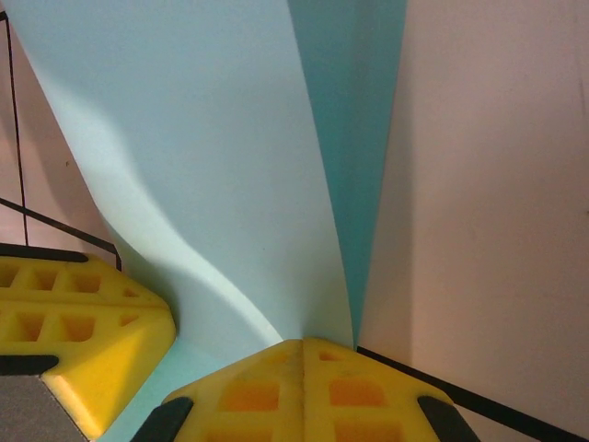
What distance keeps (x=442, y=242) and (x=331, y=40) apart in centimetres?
4.6

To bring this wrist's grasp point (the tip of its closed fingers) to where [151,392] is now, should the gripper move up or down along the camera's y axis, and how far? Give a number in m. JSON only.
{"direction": "down", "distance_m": 0.033}

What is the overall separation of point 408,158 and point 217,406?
5.9 cm

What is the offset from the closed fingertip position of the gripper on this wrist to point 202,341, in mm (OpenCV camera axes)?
(-32, 4, 26)

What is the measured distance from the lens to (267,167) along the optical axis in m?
0.089

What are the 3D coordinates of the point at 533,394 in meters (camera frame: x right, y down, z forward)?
(0.043, 0.031, 0.065)

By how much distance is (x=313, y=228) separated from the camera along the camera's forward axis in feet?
0.278

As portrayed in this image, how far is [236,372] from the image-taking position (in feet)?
0.240

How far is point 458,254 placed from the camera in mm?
70

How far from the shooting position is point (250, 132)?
0.090 meters

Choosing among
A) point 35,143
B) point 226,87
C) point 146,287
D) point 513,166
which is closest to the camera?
point 513,166

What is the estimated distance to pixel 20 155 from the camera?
7.68 inches

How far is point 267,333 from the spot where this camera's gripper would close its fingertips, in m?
0.013

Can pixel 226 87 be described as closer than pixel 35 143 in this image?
Yes

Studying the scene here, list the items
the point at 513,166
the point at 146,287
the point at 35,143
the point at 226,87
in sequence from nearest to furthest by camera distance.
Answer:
the point at 513,166 → the point at 226,87 → the point at 146,287 → the point at 35,143

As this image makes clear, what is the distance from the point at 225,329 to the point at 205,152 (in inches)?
2.08

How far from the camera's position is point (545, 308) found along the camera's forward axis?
6.3 centimetres

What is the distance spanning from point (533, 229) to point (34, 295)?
0.131 m

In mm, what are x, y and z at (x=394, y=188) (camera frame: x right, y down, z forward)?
(21, -8, 76)

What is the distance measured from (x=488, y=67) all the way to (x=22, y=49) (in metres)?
0.209

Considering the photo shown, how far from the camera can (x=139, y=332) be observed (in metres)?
0.112

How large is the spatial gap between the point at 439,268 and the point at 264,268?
0.044m

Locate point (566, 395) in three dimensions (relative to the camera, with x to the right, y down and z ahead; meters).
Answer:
(0.047, 0.030, 0.062)

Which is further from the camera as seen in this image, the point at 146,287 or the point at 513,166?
the point at 146,287

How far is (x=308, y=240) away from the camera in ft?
0.282

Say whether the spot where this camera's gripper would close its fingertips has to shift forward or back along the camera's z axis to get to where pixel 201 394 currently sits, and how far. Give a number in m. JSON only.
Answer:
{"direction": "back", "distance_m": 0.028}

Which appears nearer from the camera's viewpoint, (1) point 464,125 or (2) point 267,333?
(1) point 464,125
